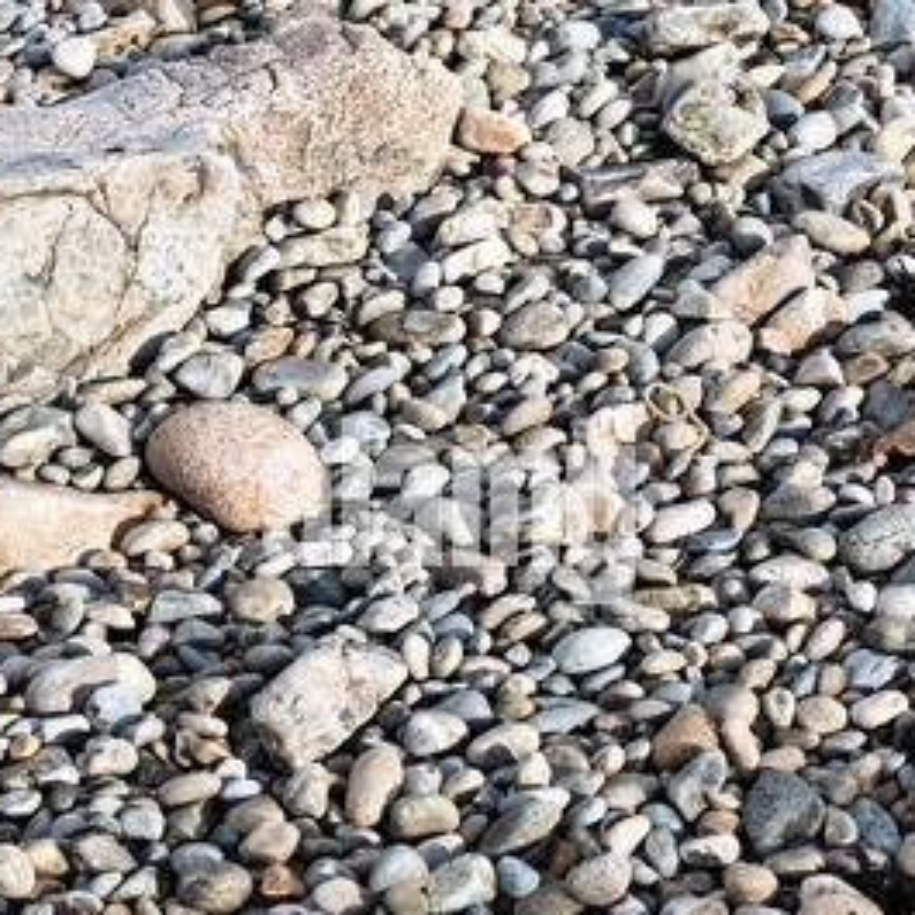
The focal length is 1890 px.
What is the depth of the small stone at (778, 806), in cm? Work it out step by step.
Edges: (767, 767), (767, 856)
Real span ~ 13.1 cm
Span in the image = 856 - 767 = 89 px
Depth = focal length * real span / span in the image = 1890 * 13.1 / 89 = 278.2 cm
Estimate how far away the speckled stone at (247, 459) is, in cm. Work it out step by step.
Edges: (146, 466), (325, 466)
Real span ~ 32.8 cm
Span in the image = 325 - 146 = 179 px
Depth = focal length * real span / span in the image = 1890 * 32.8 / 179 = 346.3 cm
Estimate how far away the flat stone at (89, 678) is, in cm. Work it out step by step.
Edges: (24, 693), (155, 678)
Real span ~ 21.3 cm
Span in the image = sqrt((155 - 24)**2 + (693 - 678)**2) = 132 px
Depth = focal length * real span / span in the image = 1890 * 21.3 / 132 = 305.0 cm
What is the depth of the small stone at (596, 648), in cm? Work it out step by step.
Edges: (552, 662), (631, 638)
Real span ~ 13.5 cm
Span in the image = sqrt((631 - 552)**2 + (662 - 638)**2) = 83 px
Depth = focal length * real span / span in the image = 1890 * 13.5 / 83 = 307.4 cm
